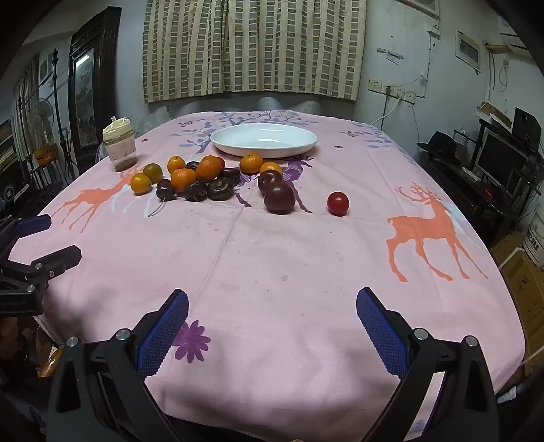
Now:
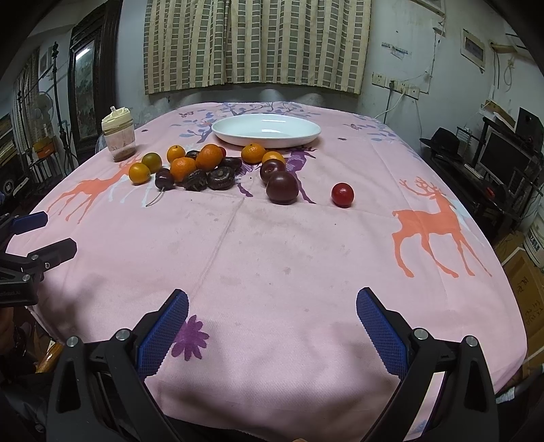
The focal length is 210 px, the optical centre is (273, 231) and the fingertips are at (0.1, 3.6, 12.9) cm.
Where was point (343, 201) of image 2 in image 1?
[339, 209]
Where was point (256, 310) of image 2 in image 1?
[254, 315]
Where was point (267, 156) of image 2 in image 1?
[265, 167]
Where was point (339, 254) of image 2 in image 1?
[335, 261]
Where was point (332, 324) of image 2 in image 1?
[327, 328]
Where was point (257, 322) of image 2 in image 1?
[255, 326]
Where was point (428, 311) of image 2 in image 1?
[422, 314]
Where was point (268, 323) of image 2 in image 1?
[266, 327]
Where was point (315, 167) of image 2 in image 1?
[312, 176]
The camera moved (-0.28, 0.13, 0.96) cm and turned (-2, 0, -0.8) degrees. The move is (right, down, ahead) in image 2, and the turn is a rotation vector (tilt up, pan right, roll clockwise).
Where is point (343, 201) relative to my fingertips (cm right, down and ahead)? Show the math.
Match in image 1: (339, 209)
Lens distortion: small
Corrected for the turn = (339, 209) rotated by (2, 0, 0.8) degrees = (340, 202)
Parallax in x = 340 - 343 = -3 px, too small to triangulate
Depth ≈ 25.8 cm
Right of the camera ≈ 9.1 cm
Down from the camera ≈ -4.0 cm
From the fingertips = (right, down, depth) - fingertips = (9.1, -4.0, 25.8) - (0.1, 3.6, 12.9) = (9.0, -7.6, 12.9) cm
Between the fingers? no
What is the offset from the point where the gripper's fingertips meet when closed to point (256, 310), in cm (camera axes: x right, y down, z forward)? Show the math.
Match in image 1: (254, 315)
Lens distortion: small
Corrected for the turn = (254, 315) rotated by (2, 0, 0.8) degrees = (253, 306)
Parallax in y = 306 - 310 = -4 px, too small to triangulate
Depth ≈ 15.1 cm
Right of the camera ≈ -1.3 cm
Down from the camera ≈ 6.0 cm
From the fingertips = (right, down, depth) - fingertips = (-1.3, 6.0, 15.1) - (0.1, 3.6, 12.9) = (-1.4, 2.4, 2.2) cm
Between the fingers? no
